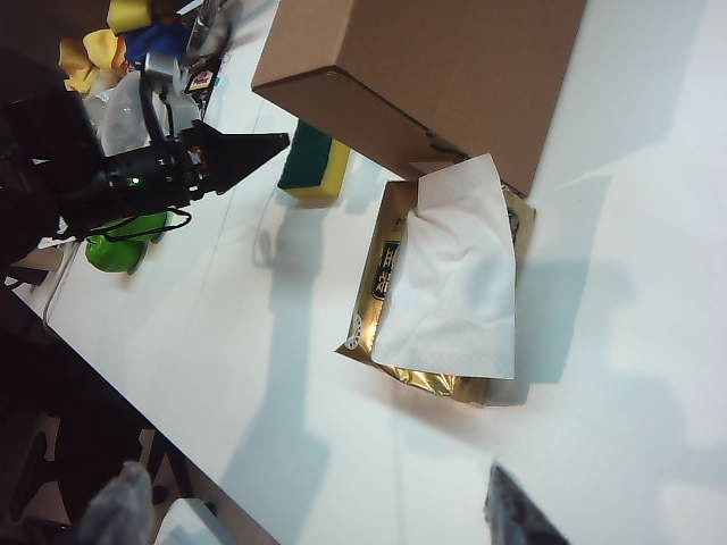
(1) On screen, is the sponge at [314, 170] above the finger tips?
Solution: Yes.
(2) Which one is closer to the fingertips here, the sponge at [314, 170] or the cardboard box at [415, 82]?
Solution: The cardboard box is the nearer one.
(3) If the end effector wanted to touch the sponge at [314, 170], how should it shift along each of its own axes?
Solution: You'd move 5.5 cm to the left, 9.9 cm down and 41.9 cm forward.
